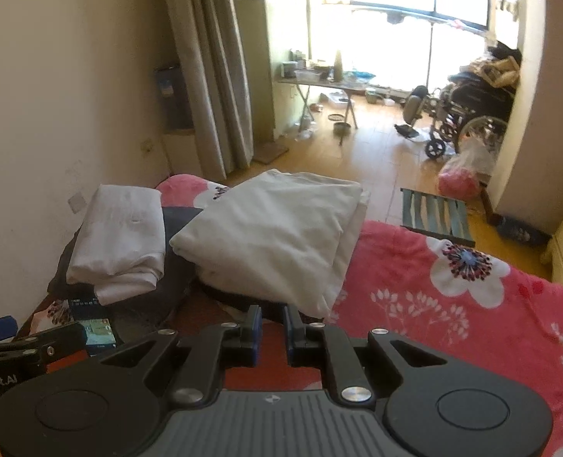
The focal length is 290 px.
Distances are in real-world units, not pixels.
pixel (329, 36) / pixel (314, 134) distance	1067 mm
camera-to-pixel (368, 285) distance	529 mm
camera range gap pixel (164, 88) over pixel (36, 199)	389 mm
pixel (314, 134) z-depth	2130 mm
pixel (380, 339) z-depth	87 mm
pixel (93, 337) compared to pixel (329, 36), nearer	pixel (93, 337)
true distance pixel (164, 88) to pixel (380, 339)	1592 mm
